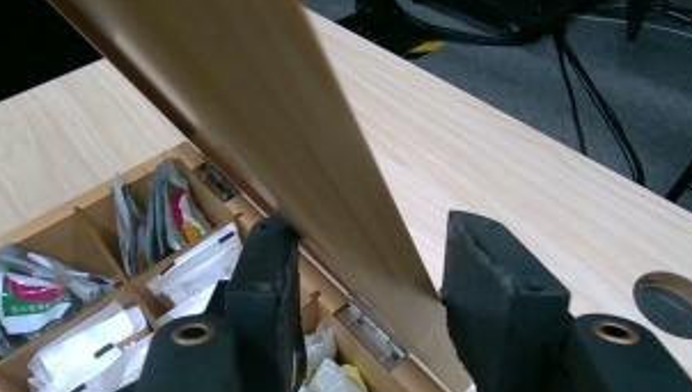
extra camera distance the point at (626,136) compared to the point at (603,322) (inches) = 51.8
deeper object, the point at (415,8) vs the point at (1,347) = point at (415,8)
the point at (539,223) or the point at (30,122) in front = point at (539,223)
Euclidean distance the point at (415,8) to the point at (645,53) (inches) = 30.3
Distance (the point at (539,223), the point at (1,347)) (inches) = 13.6
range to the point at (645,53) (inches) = 65.5
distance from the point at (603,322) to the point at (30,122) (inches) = 20.6
